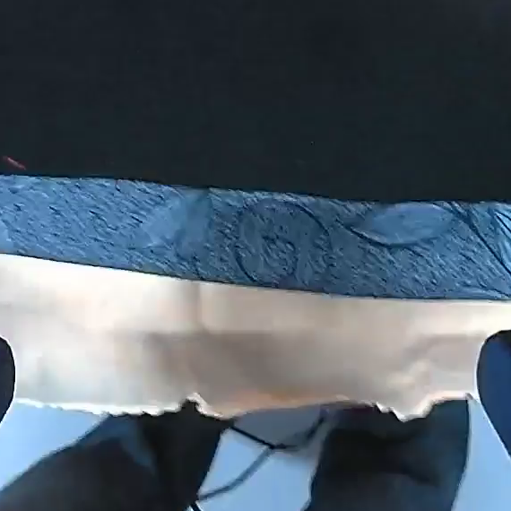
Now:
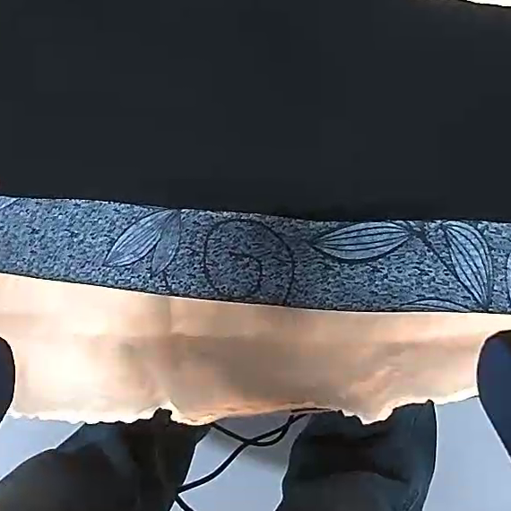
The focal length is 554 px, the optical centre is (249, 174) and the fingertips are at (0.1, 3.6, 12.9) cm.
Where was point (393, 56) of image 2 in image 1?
[439, 28]
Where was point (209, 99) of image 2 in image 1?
[244, 74]
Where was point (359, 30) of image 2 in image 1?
[401, 4]
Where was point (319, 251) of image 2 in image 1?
[358, 234]
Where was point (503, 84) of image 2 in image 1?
out of view
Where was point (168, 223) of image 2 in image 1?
[197, 204]
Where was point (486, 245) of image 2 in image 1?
out of view
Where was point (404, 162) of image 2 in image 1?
[451, 141]
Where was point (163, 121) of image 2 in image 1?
[195, 97]
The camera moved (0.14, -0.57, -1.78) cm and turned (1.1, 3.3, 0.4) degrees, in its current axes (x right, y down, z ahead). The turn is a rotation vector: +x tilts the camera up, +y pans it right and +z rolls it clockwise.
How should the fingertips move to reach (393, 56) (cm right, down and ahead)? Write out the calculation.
In image 1: (439, 28)
Lens distortion: too large to triangulate
Depth by eye ~ 29.3 cm
Right of the camera ~ 7.9 cm
Down from the camera ~ -6.6 cm
From the fingertips = (right, down, depth) - fingertips = (7.9, -6.6, 29.3) - (0.1, 3.6, 12.9) = (7.8, -10.2, 16.4) cm
Between the fingers? no
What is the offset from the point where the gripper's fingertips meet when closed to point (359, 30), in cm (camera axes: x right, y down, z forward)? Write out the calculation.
In image 1: (401, 4)
Lens distortion: too large to triangulate
Depth by eye ~ 29.9 cm
Right of the camera ~ 6.2 cm
Down from the camera ~ -8.1 cm
From the fingertips = (right, down, depth) - fingertips = (6.2, -8.1, 29.9) - (0.1, 3.6, 12.9) = (6.1, -11.7, 17.0) cm
Between the fingers? no
